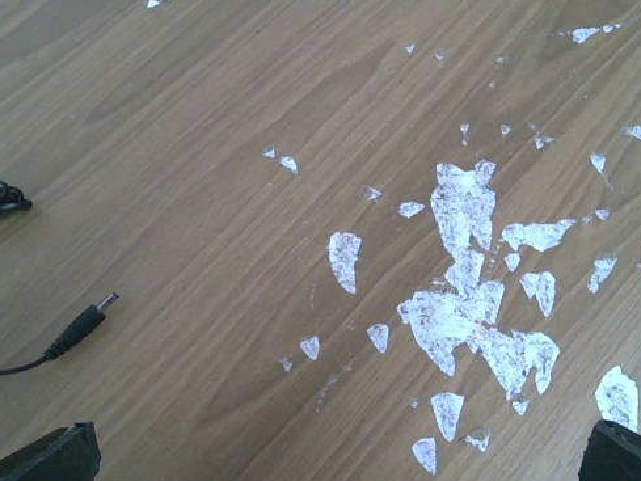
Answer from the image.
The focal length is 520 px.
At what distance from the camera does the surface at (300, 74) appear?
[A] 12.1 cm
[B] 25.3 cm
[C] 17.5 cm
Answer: B
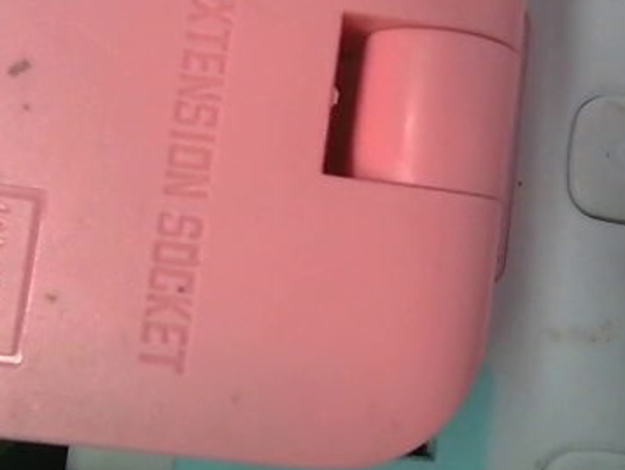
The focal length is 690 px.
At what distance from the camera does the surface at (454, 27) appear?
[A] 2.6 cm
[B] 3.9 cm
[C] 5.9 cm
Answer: C
